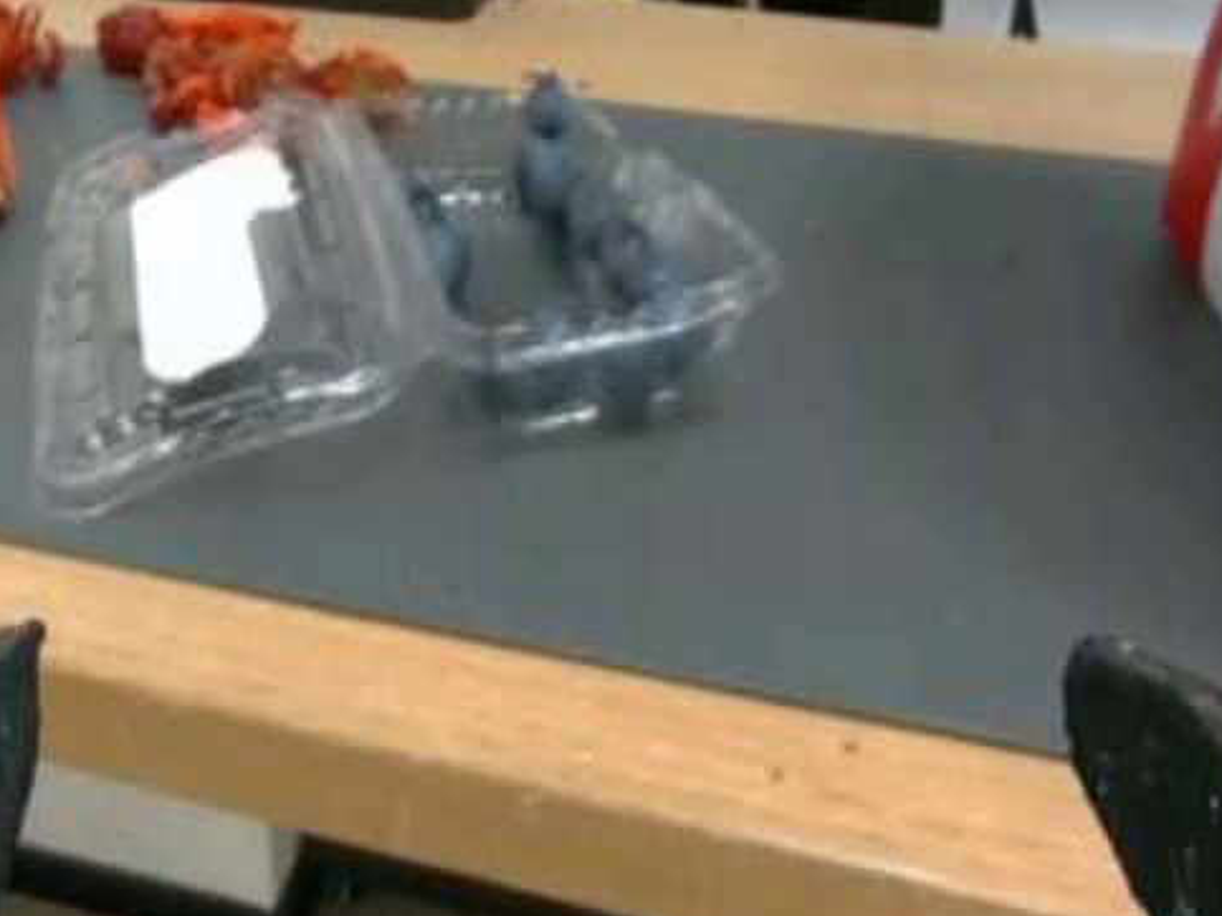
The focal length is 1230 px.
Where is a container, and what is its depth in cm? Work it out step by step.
Pixel: (234, 292)
Endpoints: (34, 352), (414, 218)
Apparent span = sqrt((414 - 34)**2 + (352 - 218)**2) = 403 px
Actual span ~ 11.8 cm
Distance = focal length * actual span / apparent span = 1230 * 11.8 / 403 = 36.0 cm
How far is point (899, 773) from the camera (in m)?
0.25
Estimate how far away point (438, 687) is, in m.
0.27
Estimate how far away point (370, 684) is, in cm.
26.5
